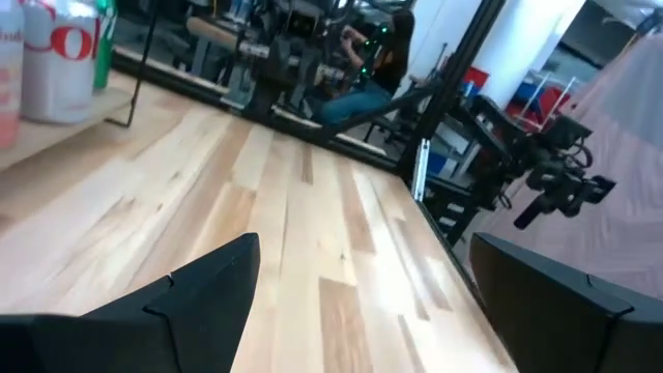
Measure the sideways offset of the wooden board at (39, 136) from the jaws.
Answer:
left: 28.5 cm
how much further does the gripper need to advance to be level with the wooden board at (39, 136)
Answer:
20.9 cm
